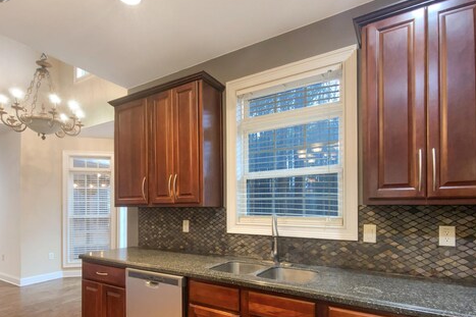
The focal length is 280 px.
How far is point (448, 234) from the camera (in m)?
1.700
